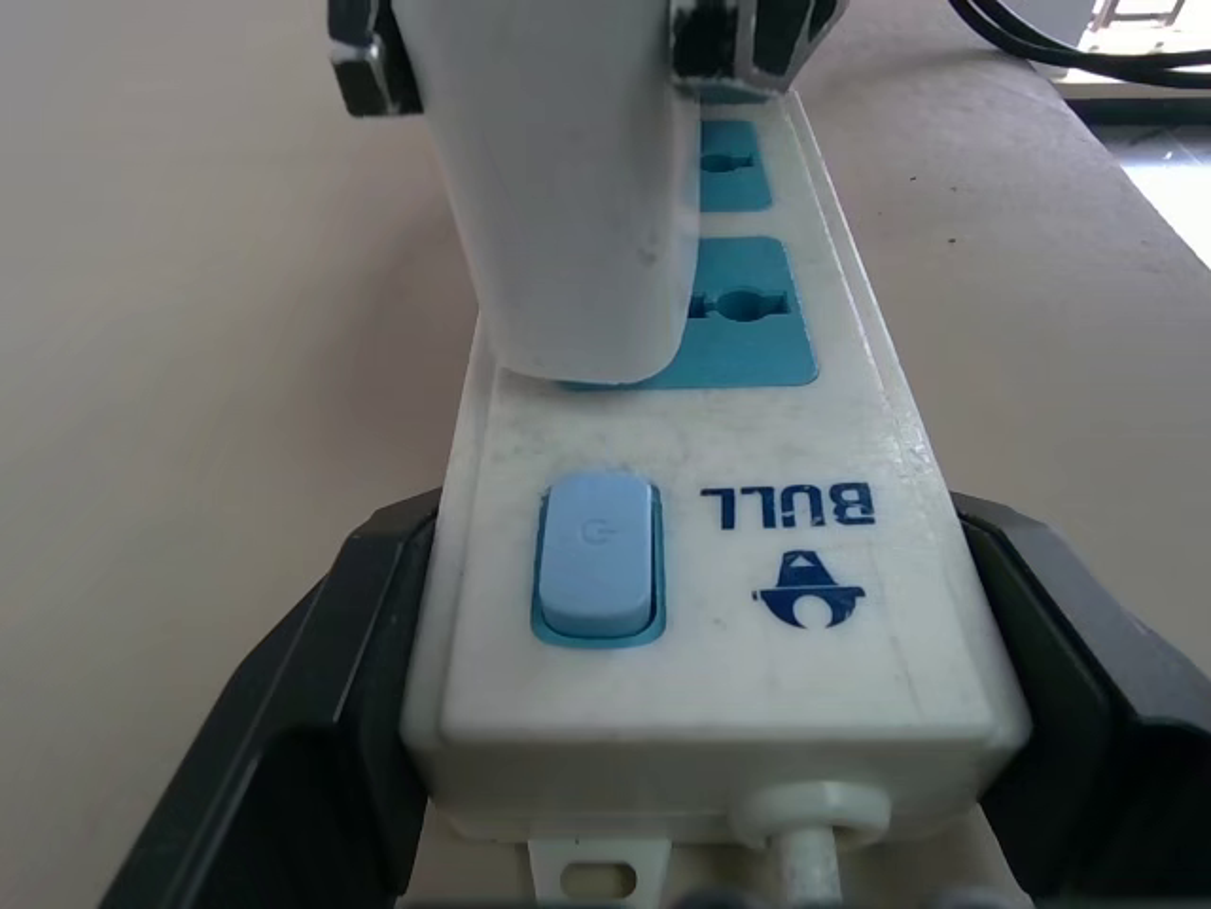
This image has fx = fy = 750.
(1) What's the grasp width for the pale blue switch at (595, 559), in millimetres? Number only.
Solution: 11
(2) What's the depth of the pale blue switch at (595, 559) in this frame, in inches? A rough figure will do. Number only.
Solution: 3
